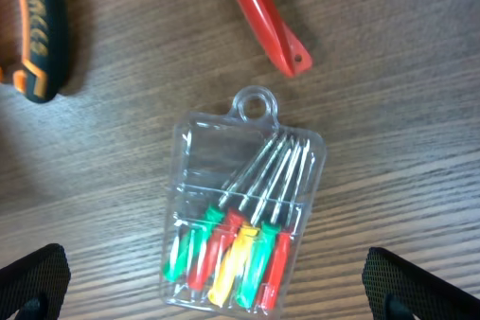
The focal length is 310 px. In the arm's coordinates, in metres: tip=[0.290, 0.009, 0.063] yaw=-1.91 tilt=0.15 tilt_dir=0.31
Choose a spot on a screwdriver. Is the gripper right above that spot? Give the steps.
Screwdriver: pixel (224, 233)
Spot straight below the gripper: (229, 171)
Offset right in the picture: about -0.001 m
Offset up in the picture: about -0.030 m
Picture right, in the arm's axes = (cos(yaw), sin(yaw)) = (cos(-1.91), sin(-1.91)) = (-0.333, -0.943)
Picture up, in the arm's axes = (-sin(yaw), cos(yaw)) = (0.943, -0.333)
Move = offset right * picture right + offset up * picture up = -0.001 * (-0.333, -0.943) + (-0.030) * (0.943, -0.333) = (-0.028, 0.011) m
Target = tip + move = (0.290, 0.009) + (-0.028, 0.011) = (0.262, 0.020) m
Length of the move = sqrt((-0.028)^2 + 0.011^2) = 0.030 m
Lined up (within 0.02 m)? 0.030 >= 0.02, so no
